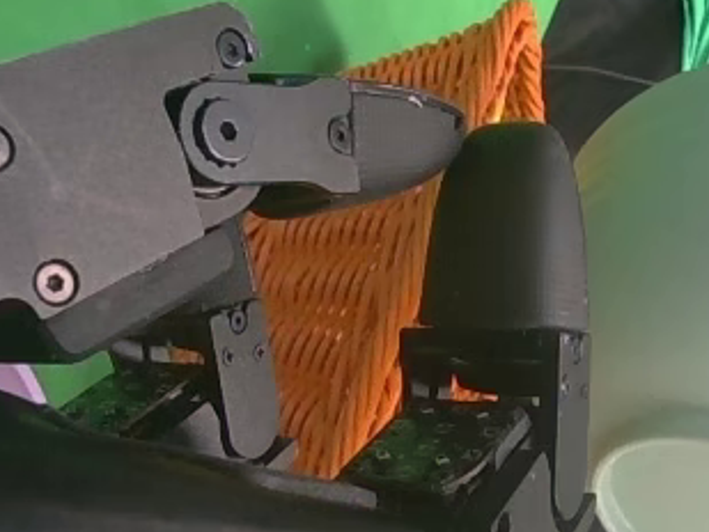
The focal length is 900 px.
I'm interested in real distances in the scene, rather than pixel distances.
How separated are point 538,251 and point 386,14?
0.295 m

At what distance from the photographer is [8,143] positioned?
0.098m

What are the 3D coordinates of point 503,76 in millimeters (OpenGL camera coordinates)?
(53, 66, -314)

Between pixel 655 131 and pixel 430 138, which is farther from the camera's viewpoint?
pixel 655 131

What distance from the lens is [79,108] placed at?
10.5 cm

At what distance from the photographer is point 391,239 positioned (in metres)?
0.278

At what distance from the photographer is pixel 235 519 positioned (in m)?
0.080

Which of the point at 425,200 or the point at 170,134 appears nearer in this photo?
the point at 170,134

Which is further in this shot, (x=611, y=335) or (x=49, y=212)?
(x=611, y=335)

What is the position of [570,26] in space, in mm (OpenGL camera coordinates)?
(259, 287, -1066)

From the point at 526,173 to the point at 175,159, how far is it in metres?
0.077

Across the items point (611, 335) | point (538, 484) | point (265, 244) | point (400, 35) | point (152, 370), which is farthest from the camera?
point (400, 35)

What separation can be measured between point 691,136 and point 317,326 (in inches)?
4.91

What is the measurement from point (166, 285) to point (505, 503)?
0.059 m

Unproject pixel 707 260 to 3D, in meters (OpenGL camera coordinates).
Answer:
(0.094, 0.002, -0.228)

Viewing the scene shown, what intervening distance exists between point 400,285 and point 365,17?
0.624 ft

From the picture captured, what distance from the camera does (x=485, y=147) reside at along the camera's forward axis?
6.83 inches

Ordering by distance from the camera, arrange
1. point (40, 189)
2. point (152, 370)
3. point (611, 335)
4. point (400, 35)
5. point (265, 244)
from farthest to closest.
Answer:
point (400, 35) → point (265, 244) → point (611, 335) → point (152, 370) → point (40, 189)

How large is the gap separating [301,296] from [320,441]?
56 millimetres

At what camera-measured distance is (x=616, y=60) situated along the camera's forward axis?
103.4cm

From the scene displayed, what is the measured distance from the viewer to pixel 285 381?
10.78 inches

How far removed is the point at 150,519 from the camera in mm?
74

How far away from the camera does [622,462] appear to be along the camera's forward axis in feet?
0.812
